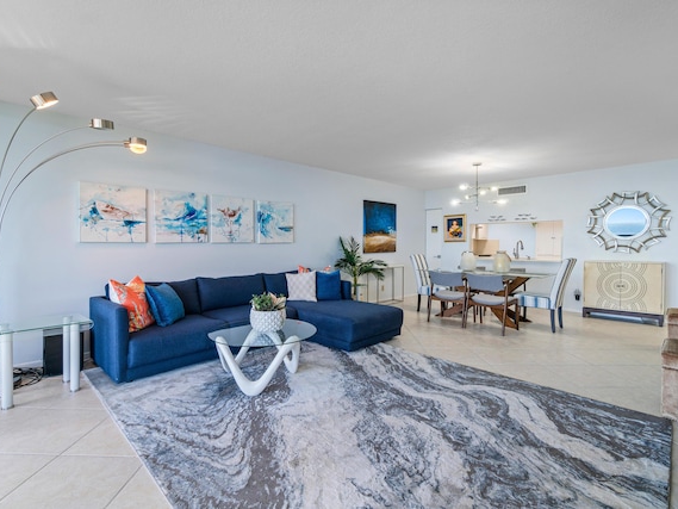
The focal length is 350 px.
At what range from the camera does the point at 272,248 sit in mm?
5195

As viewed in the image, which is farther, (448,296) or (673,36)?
(448,296)

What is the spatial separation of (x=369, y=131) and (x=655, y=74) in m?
2.36

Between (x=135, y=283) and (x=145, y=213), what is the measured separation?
0.95 meters

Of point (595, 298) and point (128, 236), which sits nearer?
point (128, 236)

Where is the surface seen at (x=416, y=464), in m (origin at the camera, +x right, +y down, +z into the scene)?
(0.42, 1.15, 1.93)

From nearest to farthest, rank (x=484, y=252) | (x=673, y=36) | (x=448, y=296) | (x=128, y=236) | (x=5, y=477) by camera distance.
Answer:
1. (x=5, y=477)
2. (x=673, y=36)
3. (x=128, y=236)
4. (x=448, y=296)
5. (x=484, y=252)

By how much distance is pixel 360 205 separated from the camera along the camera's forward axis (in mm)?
6615

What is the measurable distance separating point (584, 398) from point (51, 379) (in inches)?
175

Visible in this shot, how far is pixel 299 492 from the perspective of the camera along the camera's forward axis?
1.68 m

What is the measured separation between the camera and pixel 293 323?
3.43m

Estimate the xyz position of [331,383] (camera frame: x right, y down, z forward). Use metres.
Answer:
(-0.07, 1.11, 2.99)

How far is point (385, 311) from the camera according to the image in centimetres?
423

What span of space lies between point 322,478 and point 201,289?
284 cm

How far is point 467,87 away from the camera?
2814 millimetres

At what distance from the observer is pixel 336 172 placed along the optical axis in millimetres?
6126

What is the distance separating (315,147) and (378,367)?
2.84 m

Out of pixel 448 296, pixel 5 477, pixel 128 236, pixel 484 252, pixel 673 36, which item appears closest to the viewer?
pixel 5 477

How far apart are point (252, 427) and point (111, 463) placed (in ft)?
2.58

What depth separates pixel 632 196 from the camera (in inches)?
223

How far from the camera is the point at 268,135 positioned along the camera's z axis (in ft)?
13.2

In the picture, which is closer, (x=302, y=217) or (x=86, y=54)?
(x=86, y=54)

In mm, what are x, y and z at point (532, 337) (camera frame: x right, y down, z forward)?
(2488, 1077, 4581)
